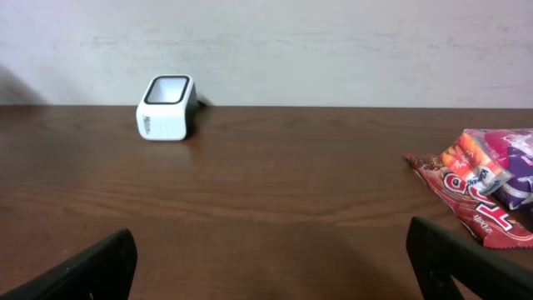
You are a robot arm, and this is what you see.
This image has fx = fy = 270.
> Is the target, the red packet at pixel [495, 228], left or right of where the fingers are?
Right for the red packet at pixel [495, 228].
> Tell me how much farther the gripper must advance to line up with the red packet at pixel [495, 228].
14.8 centimeters ahead.
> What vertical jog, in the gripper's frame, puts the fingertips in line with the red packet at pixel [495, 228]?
The gripper should go 11.9 centimeters down.
